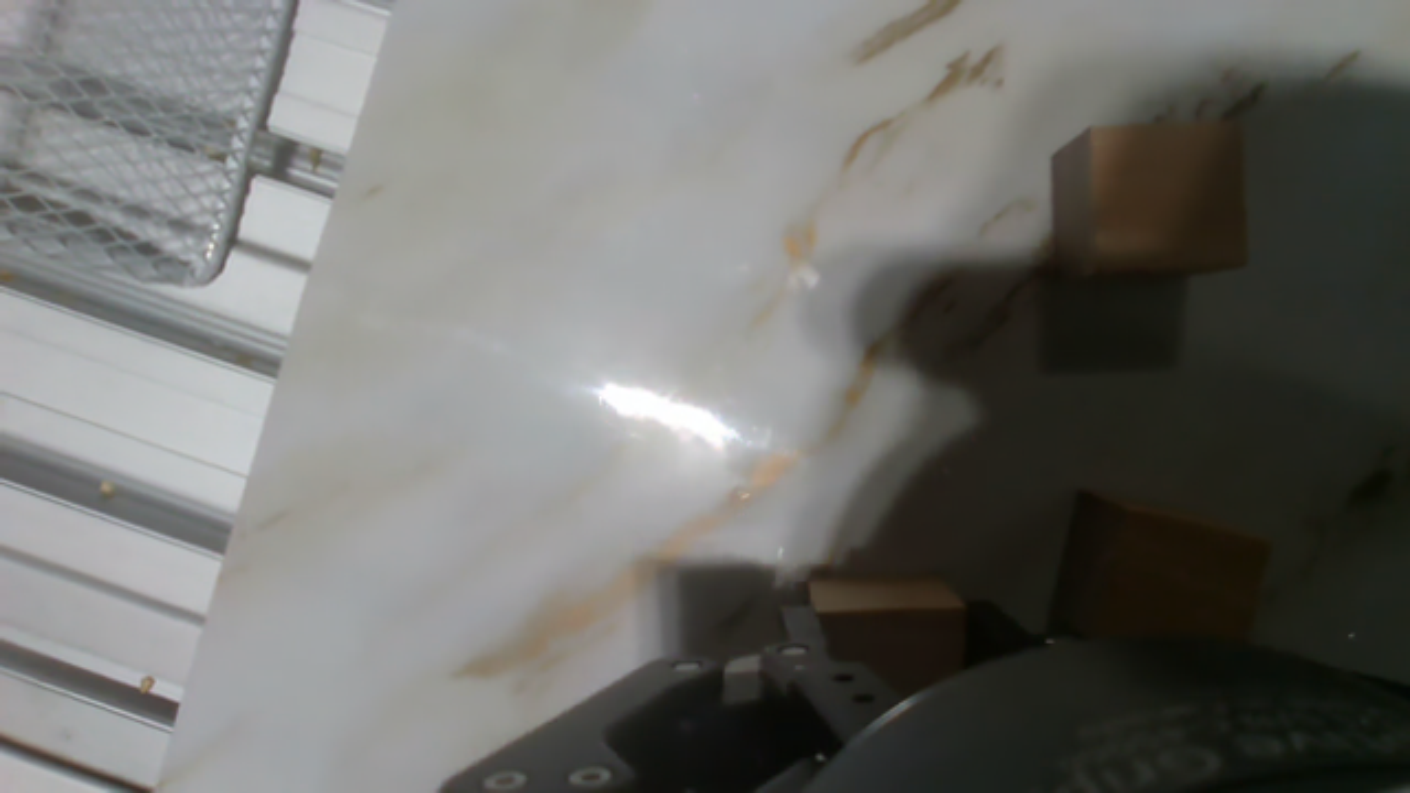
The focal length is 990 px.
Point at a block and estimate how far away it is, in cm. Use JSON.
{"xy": [1148, 177], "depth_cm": 19.9}
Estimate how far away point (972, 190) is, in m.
0.23
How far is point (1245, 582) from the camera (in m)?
0.20
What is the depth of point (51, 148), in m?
0.24
